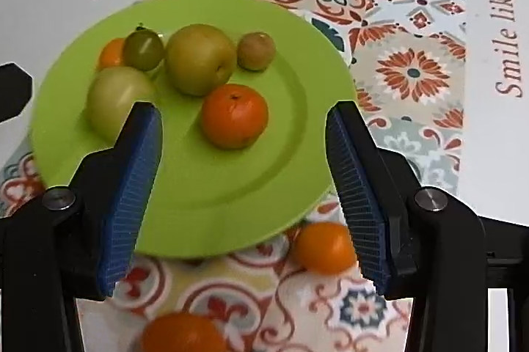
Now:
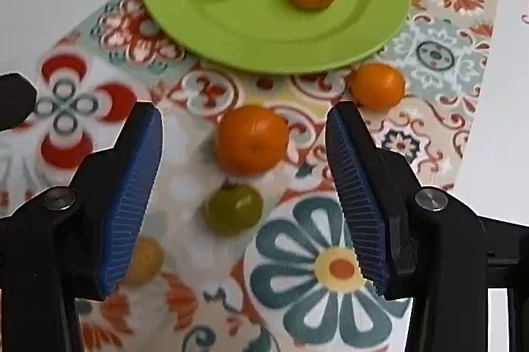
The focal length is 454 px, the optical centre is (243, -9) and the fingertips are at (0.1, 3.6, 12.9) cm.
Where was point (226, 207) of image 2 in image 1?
out of view
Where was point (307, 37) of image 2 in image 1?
[235, 189]
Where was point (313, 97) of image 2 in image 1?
[252, 267]
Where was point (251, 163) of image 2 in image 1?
out of view
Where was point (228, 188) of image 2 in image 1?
out of view
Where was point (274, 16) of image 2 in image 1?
[194, 161]
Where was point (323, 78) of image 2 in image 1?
[260, 243]
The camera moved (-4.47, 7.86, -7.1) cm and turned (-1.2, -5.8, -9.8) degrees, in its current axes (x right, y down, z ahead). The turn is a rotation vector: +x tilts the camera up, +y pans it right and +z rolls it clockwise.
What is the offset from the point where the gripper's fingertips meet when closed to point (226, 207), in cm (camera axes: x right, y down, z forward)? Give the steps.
In image 1: out of view, so can't triangulate
Estimated depth ≈ 20.9 cm
Right of the camera ≈ -0.9 cm
Down from the camera ≈ 10.8 cm
Offset = (right, down, depth) − fingertips = (-0.9, 10.8, 20.9) − (0.1, 3.6, 12.9) = (-1.0, 7.2, 8.0) cm
Between the fingers? no
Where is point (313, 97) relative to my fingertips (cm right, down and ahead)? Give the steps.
In image 1: (252, 267)
Lens distortion: too large to triangulate
Estimated depth ≈ 29.2 cm
Right of the camera ≈ 4.6 cm
Down from the camera ≈ 7.0 cm
Offset = (right, down, depth) − fingertips = (4.6, 7.0, 29.2) − (0.1, 3.6, 12.9) = (4.5, 3.4, 16.3) cm
Between the fingers? no
